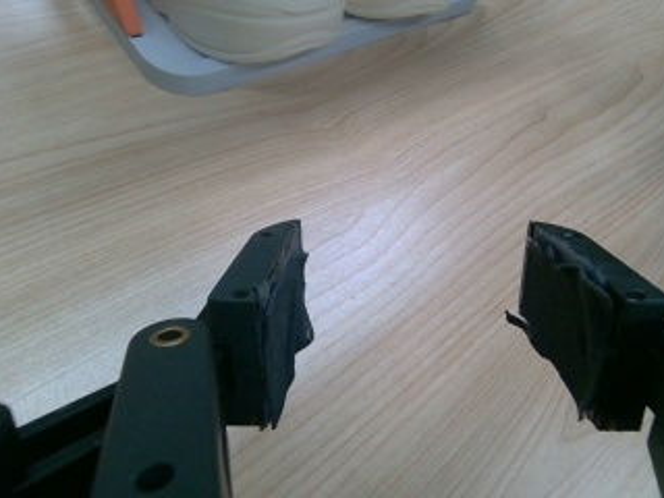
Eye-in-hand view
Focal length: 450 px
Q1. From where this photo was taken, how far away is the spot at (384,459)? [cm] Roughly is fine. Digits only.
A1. 16

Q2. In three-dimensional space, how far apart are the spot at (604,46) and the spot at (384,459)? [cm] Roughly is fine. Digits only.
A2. 35

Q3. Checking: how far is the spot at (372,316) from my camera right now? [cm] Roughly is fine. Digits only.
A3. 19

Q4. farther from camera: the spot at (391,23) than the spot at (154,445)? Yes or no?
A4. Yes

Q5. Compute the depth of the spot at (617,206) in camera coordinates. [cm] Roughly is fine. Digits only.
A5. 25

